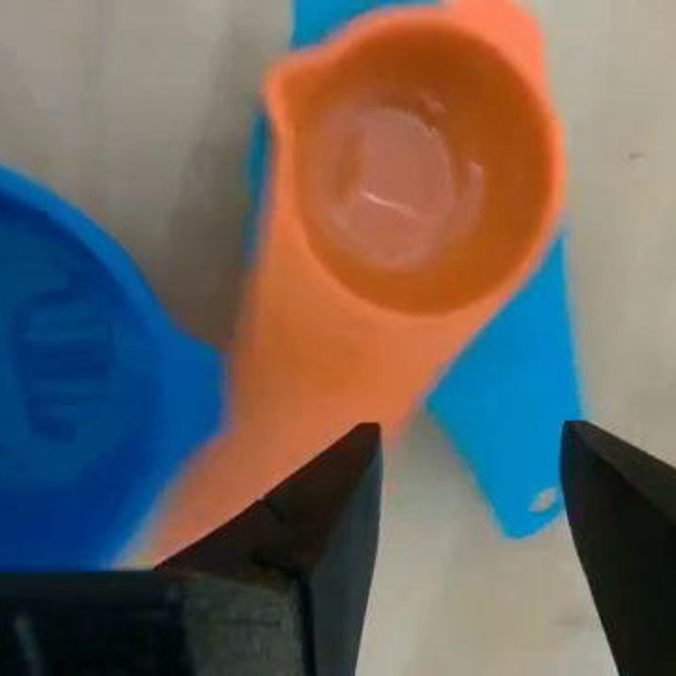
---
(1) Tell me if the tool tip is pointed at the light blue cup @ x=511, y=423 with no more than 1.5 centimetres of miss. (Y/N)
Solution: N
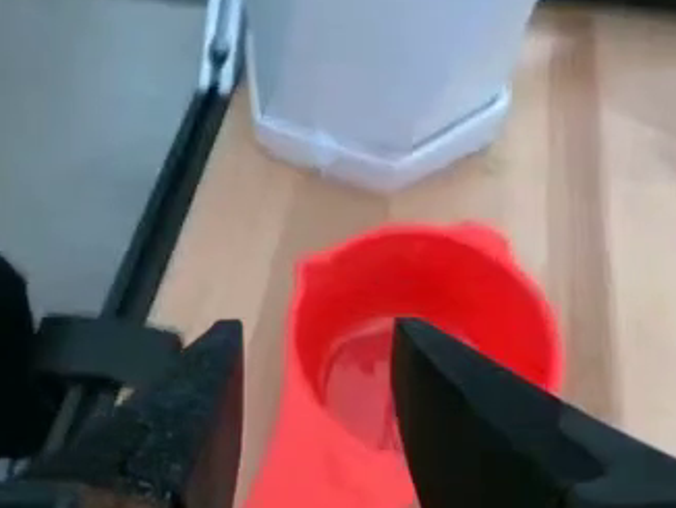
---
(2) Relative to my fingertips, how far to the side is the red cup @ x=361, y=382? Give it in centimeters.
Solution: 3.1 centimetres right
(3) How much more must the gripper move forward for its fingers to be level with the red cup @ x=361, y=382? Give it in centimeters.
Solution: 12.0 centimetres
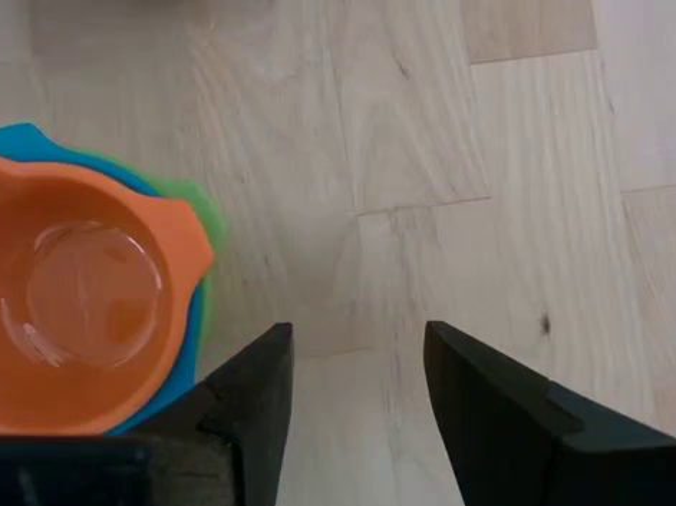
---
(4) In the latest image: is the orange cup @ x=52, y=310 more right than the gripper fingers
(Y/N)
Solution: N
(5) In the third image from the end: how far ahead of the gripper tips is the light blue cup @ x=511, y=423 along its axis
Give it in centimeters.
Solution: 6.0 centimetres
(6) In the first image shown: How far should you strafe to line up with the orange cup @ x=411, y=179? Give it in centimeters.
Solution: 1.0 centimetres left
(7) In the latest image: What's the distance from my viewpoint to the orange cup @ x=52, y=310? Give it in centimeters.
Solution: 13.1 centimetres
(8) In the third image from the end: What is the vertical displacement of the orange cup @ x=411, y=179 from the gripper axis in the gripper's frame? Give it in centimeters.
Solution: 4.2 centimetres up
